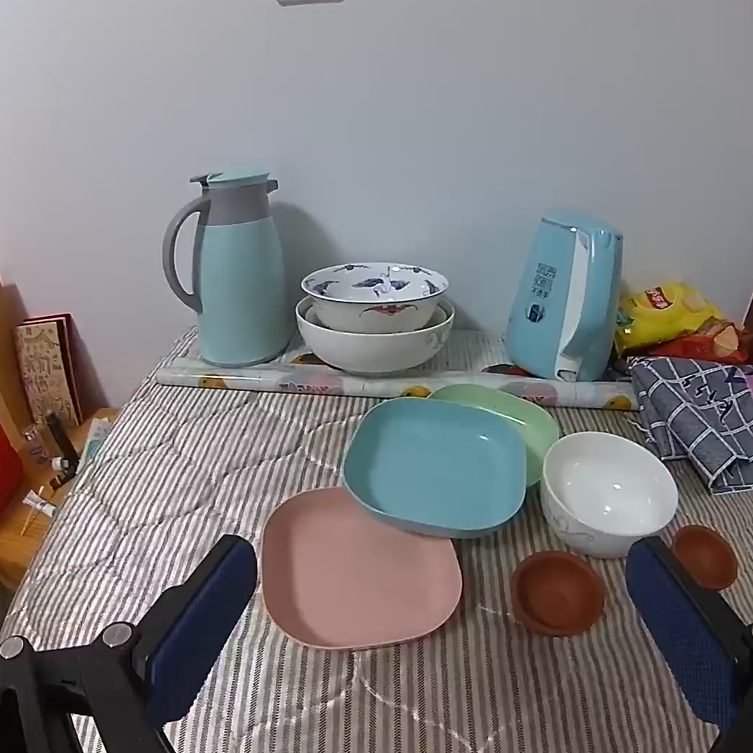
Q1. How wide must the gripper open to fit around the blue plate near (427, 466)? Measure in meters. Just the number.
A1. 0.144

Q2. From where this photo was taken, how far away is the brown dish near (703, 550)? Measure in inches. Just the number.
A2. 13.4

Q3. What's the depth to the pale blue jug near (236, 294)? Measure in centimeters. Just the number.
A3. 47.2

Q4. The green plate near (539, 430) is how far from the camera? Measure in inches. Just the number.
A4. 17.9

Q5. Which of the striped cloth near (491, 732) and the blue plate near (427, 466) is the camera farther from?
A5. blue plate

